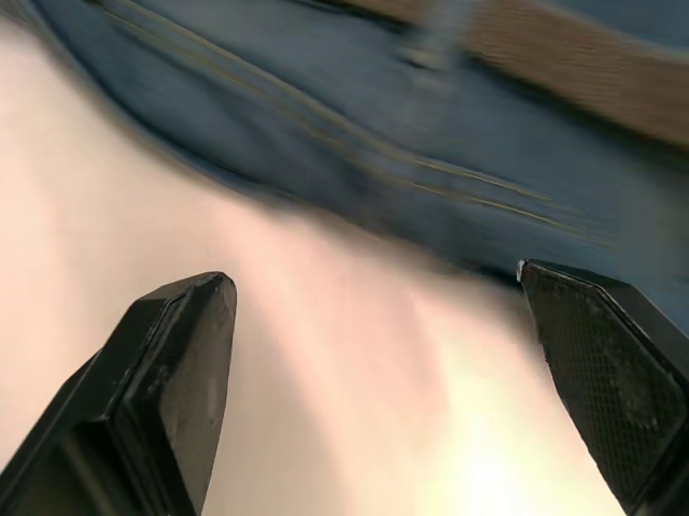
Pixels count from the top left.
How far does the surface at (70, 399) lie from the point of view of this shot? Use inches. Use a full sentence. Relative to the camera, the surface at (70, 399) sits at a depth of 2.2 in.
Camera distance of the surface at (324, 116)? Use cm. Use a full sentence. The camera sees the surface at (324, 116) at a depth of 12.8 cm.
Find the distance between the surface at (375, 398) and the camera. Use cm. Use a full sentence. The estimated depth of the surface at (375, 398) from the camera is 14.2 cm.
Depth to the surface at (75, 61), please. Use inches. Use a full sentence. The depth of the surface at (75, 61) is 5.6 in.
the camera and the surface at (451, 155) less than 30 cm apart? yes
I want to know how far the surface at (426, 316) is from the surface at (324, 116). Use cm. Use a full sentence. In the real scene, the surface at (426, 316) and the surface at (324, 116) are separated by 7.4 cm, point to point.
